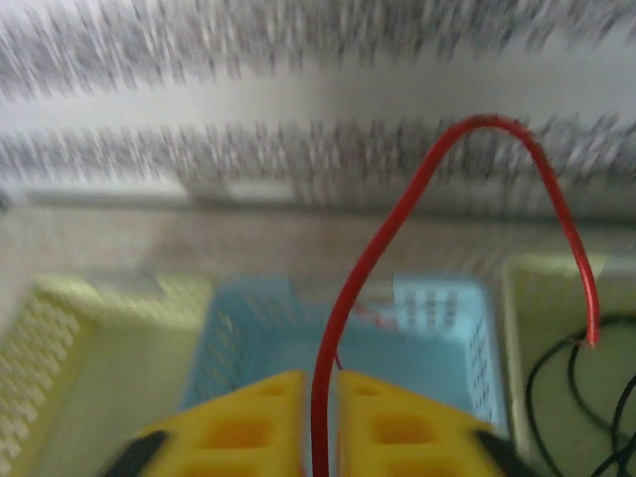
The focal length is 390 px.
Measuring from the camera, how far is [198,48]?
33.4 centimetres

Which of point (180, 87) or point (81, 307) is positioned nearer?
point (180, 87)

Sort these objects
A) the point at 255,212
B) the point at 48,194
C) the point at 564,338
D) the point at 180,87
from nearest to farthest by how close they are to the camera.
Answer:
the point at 564,338, the point at 180,87, the point at 255,212, the point at 48,194

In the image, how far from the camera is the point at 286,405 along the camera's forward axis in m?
0.072

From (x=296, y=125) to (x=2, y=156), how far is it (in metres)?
0.469

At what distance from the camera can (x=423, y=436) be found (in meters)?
0.071

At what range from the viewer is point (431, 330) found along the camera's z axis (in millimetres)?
321

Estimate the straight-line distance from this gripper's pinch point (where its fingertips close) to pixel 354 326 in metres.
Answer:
0.248

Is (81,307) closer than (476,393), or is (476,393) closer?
(476,393)

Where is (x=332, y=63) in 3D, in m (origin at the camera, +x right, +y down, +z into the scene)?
(0.011, -0.145, 0.315)

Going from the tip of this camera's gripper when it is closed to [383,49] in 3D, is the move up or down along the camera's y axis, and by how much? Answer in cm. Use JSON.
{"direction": "up", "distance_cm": 18.3}

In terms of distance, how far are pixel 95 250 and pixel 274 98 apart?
1.077 ft

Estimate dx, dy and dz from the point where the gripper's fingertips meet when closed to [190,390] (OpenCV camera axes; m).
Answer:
(-0.091, 0.069, 0.182)

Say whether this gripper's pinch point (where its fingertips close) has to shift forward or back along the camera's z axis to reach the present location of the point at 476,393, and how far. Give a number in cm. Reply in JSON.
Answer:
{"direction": "forward", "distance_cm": 18.6}

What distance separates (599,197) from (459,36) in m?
0.207

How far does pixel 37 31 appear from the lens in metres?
0.359

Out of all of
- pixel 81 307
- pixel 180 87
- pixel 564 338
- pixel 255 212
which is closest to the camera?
pixel 564 338

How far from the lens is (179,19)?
31.6cm

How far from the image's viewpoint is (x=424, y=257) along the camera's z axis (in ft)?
1.279

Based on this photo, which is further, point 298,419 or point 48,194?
point 48,194

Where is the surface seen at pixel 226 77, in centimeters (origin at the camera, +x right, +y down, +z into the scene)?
(-8.3, -15.0, 35.2)

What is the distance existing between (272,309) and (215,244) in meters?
0.165

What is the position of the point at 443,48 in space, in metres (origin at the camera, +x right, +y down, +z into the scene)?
(0.092, -0.142, 0.284)

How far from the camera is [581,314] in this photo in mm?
307

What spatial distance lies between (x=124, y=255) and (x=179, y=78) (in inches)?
9.56

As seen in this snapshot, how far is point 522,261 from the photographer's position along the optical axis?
0.270 m

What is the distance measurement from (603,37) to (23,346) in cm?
53.1
